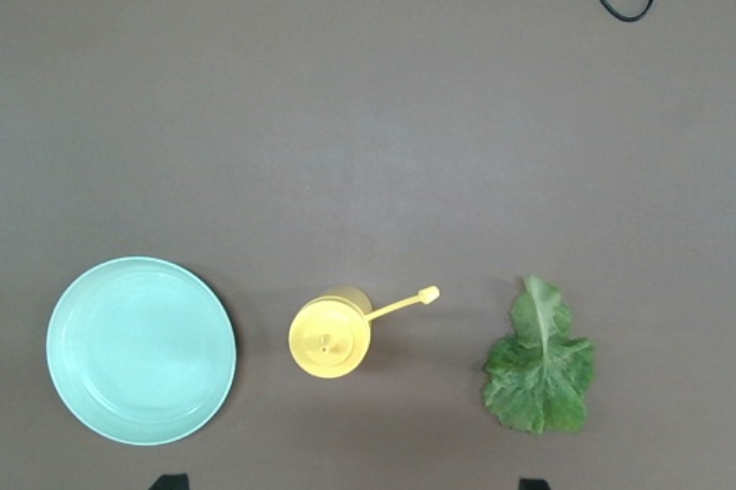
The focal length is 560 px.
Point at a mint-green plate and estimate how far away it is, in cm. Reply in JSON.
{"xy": [141, 343], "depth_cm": 59.4}
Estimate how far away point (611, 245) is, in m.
0.59
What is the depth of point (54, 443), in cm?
61.2
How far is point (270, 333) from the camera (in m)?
0.60
